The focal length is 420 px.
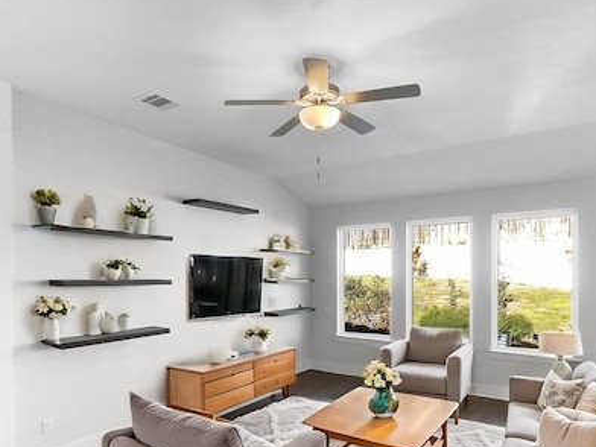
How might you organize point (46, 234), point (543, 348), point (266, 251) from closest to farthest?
1. point (46, 234)
2. point (543, 348)
3. point (266, 251)

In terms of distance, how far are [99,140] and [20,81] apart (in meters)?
0.82

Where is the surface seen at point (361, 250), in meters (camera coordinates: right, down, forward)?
(0.95, 0.44, 6.53)

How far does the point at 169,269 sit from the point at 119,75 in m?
2.01

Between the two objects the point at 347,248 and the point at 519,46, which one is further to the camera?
the point at 347,248

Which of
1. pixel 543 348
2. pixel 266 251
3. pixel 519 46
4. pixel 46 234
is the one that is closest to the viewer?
pixel 519 46

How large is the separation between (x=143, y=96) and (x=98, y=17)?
1.02 meters

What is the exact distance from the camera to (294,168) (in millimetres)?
5428

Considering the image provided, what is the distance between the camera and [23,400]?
9.53ft

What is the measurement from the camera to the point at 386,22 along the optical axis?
7.84 ft

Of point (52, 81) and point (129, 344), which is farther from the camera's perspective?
point (129, 344)

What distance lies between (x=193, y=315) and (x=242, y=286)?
89cm

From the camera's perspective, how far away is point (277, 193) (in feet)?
20.1

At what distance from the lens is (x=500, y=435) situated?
388cm

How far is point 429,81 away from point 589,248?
325cm

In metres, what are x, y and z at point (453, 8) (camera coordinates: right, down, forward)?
(0.76, -1.06, 2.29)

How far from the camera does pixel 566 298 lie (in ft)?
16.8

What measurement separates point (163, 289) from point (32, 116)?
75.1 inches

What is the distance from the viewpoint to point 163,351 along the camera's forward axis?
4.09 metres

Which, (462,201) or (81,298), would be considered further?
(462,201)

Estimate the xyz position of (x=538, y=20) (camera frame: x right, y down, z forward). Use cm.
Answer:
(124, -104, 242)

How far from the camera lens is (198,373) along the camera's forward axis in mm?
3871

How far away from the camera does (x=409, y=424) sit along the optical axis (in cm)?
301
